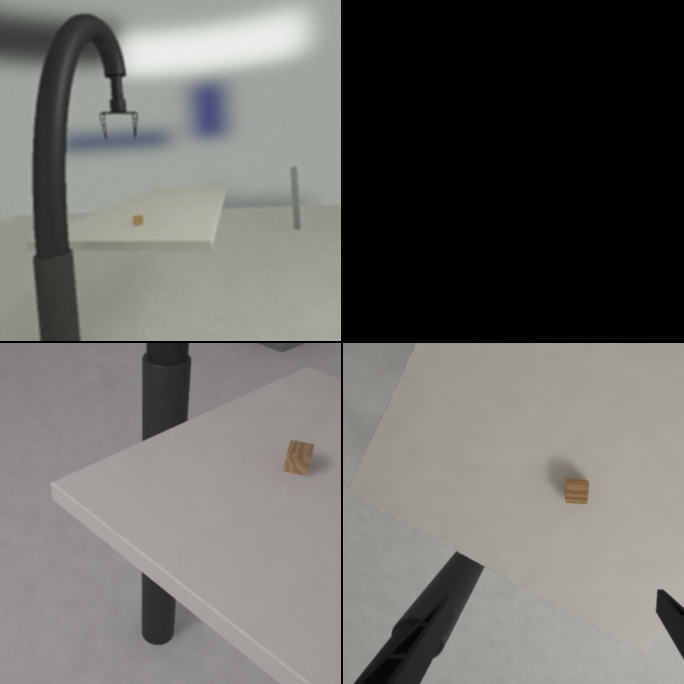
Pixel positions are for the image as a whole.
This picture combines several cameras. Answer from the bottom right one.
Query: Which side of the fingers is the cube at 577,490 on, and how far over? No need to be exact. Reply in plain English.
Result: With respect to the gripper tips, the lateral displacement of the cube at 577,490 is 4 cm to the right.
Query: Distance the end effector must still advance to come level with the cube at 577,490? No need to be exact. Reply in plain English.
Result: The cube at 577,490 lies ahead of the gripper tips, along the gripper axis, by 27 cm.
